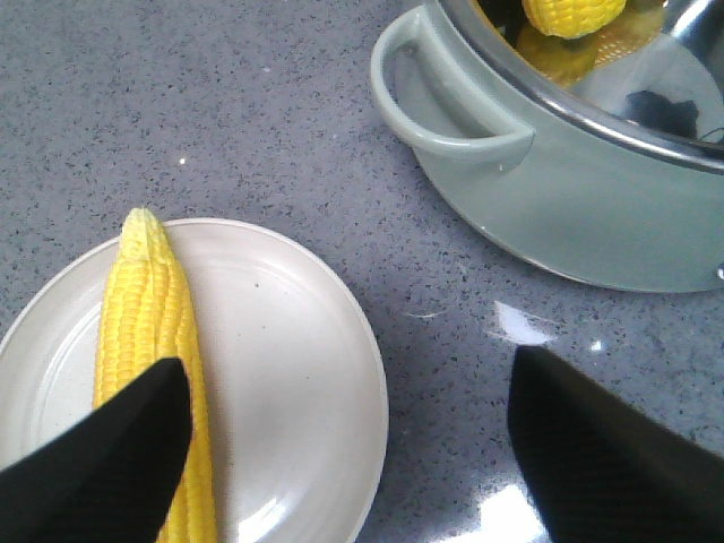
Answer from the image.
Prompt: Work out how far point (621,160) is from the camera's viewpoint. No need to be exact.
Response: It's 8 inches away.

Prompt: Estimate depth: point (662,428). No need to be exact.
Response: Maybe 3 inches.

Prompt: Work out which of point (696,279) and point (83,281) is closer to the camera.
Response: Point (696,279) is closer.

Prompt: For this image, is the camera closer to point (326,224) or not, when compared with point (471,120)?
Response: No

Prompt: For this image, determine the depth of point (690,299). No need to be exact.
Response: Around 12 inches.

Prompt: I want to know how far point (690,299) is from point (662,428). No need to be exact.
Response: That's roughly 10 inches.

